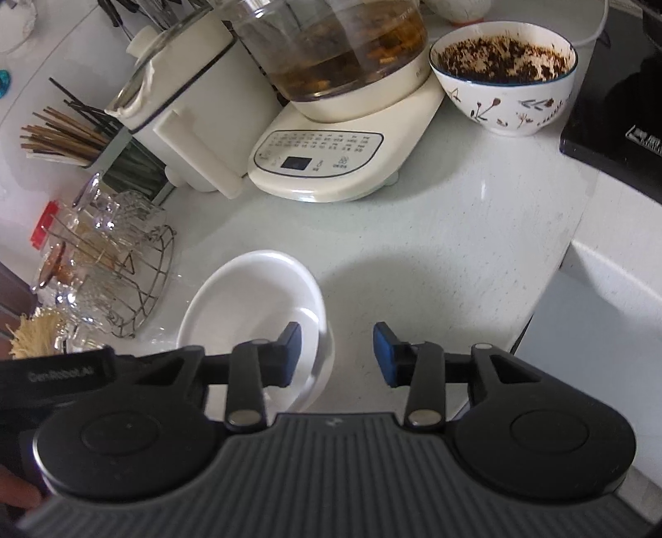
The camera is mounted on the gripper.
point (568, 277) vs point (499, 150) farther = point (499, 150)
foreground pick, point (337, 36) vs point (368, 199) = point (337, 36)
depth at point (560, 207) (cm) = 16.1
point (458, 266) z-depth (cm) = 17.9
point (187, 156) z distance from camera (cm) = 24.4
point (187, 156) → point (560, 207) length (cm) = 30.0
